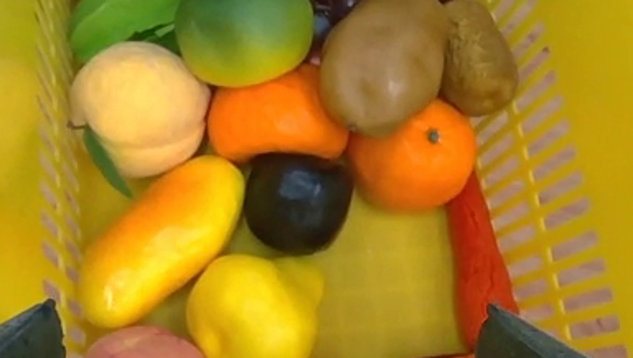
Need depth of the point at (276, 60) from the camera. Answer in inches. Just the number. 15.1
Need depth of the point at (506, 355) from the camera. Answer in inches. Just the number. 5.1
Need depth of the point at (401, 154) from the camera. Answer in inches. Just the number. 16.1
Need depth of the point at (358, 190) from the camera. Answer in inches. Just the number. 18.2
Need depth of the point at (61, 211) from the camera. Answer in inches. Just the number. 14.0
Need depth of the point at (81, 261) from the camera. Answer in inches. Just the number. 14.7
